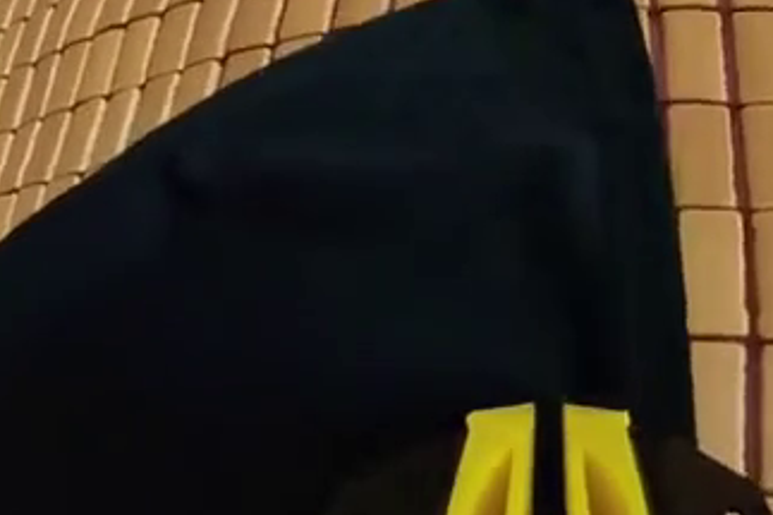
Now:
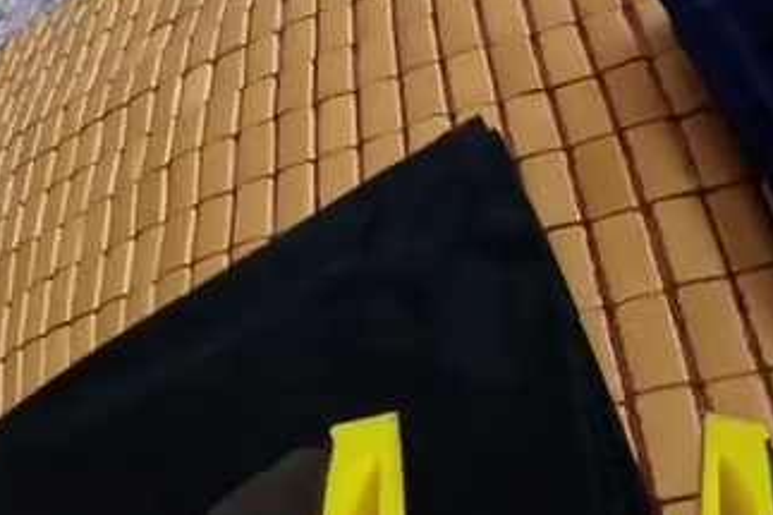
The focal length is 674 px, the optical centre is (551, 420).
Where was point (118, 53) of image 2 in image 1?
out of view
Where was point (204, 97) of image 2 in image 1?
out of view
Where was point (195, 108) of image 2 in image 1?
out of view
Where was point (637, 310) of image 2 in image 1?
out of view
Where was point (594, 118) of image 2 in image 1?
out of view
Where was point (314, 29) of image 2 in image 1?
out of view
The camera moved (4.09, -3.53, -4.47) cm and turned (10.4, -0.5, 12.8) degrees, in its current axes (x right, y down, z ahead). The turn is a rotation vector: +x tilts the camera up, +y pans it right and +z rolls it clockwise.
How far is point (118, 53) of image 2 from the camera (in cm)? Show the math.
Same point in image 1: out of view, so can't triangulate
Estimated depth: about 39.4 cm
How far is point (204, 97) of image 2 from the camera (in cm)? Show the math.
Same point in image 1: out of view, so can't triangulate
Estimated depth: about 34.5 cm
